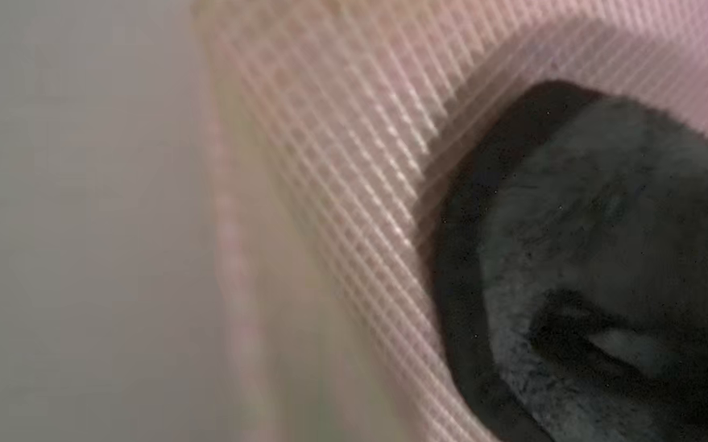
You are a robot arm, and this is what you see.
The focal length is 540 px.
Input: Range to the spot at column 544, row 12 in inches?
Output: 3 inches
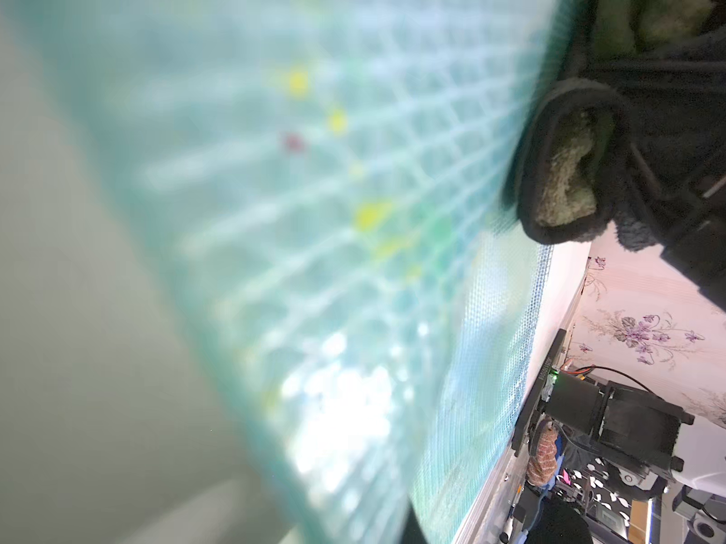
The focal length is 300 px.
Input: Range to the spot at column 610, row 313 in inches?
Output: 25 inches
